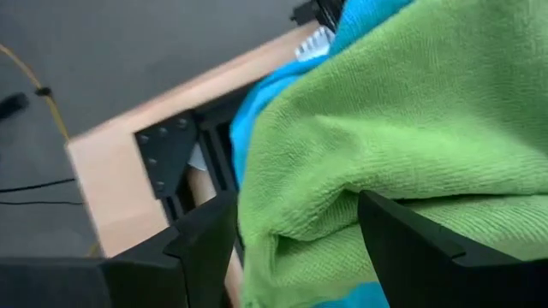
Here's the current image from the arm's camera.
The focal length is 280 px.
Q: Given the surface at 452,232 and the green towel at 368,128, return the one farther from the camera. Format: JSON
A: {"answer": "green towel at 368,128"}
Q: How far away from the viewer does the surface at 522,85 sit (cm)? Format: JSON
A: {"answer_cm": 12.1}
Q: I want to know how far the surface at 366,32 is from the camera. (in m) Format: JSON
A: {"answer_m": 0.139}
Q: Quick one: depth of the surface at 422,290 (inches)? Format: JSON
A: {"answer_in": 2.7}
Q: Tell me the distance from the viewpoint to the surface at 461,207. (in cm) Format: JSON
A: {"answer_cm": 11.6}
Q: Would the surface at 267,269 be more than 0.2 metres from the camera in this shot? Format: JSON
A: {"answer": false}
